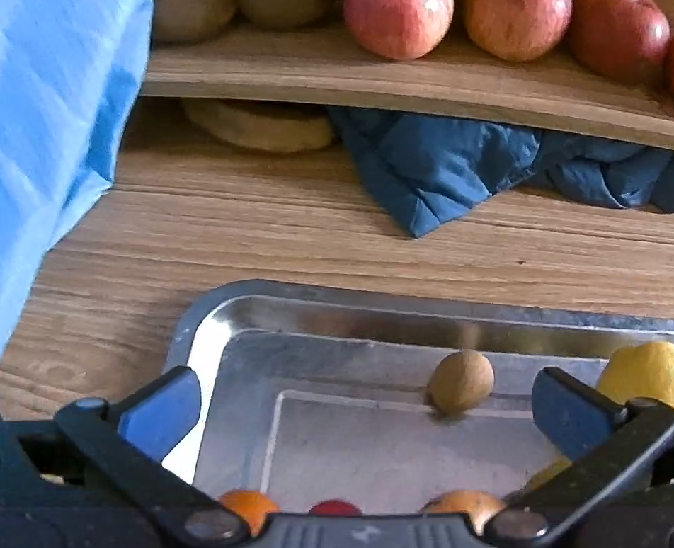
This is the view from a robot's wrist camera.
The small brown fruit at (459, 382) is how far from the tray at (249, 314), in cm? 10.6
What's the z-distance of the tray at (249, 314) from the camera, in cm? 25.5
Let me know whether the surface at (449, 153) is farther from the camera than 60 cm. nope
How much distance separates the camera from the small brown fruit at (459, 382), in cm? 23.0
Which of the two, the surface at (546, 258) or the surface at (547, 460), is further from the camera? surface at (546, 258)
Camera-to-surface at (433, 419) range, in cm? 23.8
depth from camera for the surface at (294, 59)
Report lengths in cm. 27.8
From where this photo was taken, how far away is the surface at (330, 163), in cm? 32.1
